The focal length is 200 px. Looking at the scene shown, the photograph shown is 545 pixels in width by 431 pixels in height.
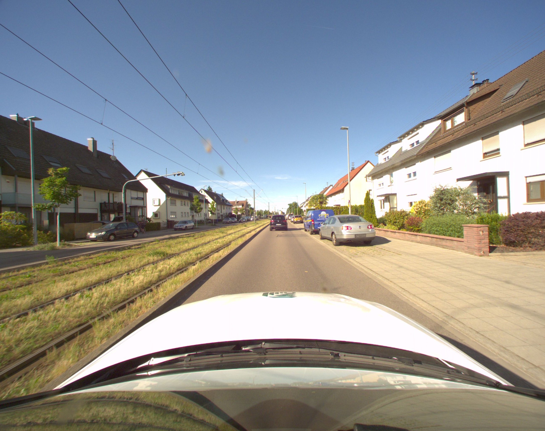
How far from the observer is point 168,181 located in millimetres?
48998

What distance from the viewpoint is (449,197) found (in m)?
9.94

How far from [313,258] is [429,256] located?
145 inches

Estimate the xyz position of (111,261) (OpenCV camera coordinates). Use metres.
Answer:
(-6.08, 1.71, 7.50)

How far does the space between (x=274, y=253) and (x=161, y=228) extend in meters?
31.5

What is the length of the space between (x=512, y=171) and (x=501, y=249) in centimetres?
678

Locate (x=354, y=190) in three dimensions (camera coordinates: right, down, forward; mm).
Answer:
(14159, -4147, 36948)

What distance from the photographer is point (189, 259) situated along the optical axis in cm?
722

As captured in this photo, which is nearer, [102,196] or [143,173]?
[102,196]

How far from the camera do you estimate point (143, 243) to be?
41.9 ft

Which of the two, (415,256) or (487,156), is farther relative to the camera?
(487,156)

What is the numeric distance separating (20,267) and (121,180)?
28.2 meters

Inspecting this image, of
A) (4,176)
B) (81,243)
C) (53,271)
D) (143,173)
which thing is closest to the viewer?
(53,271)

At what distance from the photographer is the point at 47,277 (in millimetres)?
5571

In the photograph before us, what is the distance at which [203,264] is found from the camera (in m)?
6.20

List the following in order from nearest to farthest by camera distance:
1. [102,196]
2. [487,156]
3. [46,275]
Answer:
[46,275], [487,156], [102,196]

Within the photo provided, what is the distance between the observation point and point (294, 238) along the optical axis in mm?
13176

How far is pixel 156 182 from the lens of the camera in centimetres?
4173

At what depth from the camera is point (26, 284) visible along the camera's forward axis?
4.99 meters

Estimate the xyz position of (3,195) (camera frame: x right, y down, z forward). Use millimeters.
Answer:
(-22678, -1541, 16973)

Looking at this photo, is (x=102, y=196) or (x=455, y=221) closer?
(x=455, y=221)

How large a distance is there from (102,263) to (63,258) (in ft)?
7.33

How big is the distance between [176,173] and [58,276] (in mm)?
15156
